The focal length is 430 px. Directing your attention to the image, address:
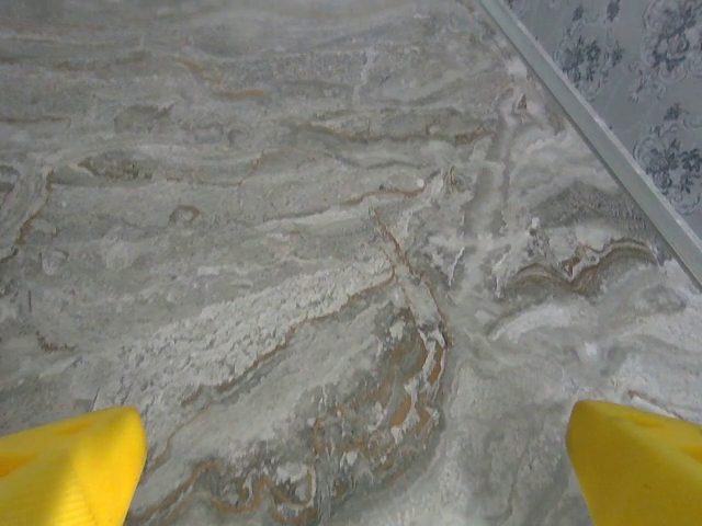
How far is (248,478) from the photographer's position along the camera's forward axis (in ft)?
0.52

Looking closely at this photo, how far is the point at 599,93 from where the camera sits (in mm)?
293

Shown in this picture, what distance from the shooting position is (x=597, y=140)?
264 millimetres

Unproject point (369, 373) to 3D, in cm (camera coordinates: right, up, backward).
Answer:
(0.7, -4.6, -18.1)

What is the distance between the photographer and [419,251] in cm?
21.1

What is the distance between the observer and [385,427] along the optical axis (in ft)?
0.56

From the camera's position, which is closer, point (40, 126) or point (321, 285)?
point (321, 285)

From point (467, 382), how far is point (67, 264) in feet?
0.62

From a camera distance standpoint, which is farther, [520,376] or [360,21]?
[360,21]

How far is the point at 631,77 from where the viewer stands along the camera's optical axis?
0.923ft

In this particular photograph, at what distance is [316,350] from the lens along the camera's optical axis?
0.18m

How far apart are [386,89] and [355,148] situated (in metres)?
0.06

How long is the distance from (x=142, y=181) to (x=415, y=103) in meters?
0.16

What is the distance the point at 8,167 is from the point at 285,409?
19.7cm

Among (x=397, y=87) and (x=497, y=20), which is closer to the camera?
(x=397, y=87)

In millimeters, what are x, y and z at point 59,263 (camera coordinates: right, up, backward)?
(-137, 0, -198)

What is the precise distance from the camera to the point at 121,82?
0.26 m

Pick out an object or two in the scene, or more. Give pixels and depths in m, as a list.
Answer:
- metal rail [592,132]: 0.269 m
